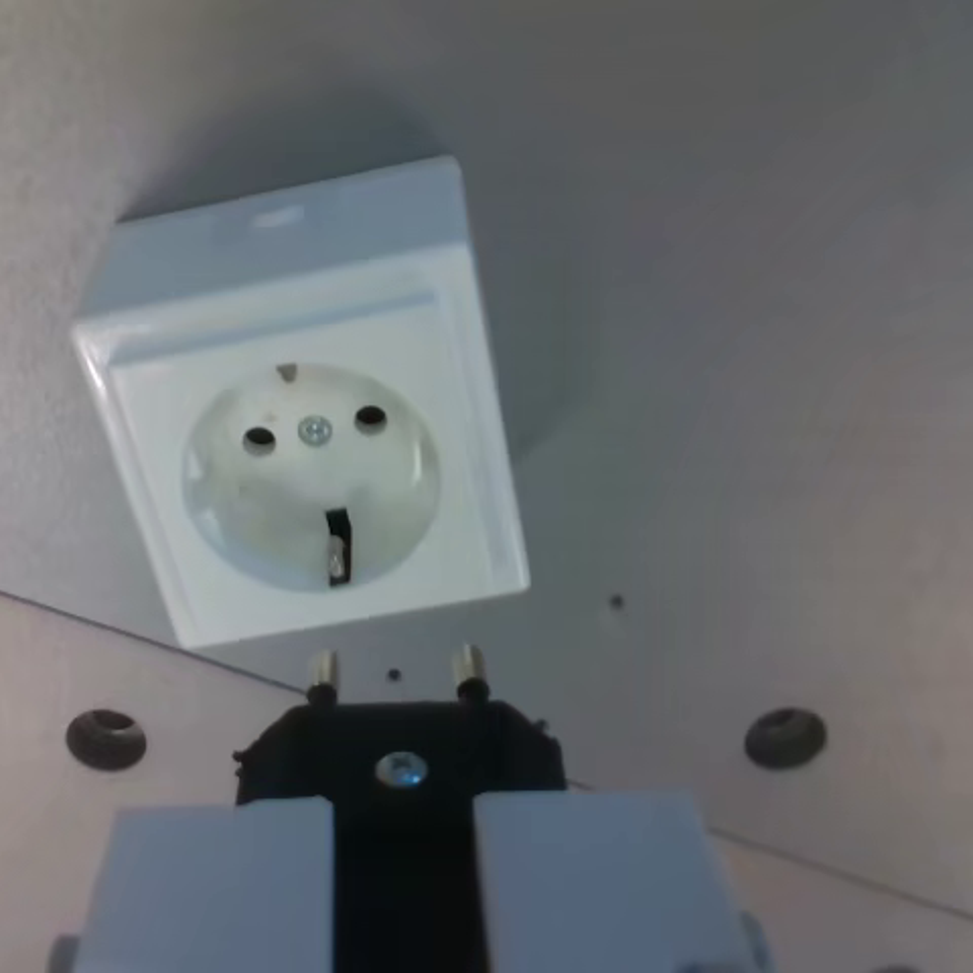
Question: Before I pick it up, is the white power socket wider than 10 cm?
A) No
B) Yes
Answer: A

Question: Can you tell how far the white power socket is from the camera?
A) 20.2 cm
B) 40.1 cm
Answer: A

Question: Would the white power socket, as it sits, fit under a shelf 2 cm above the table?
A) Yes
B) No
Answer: B

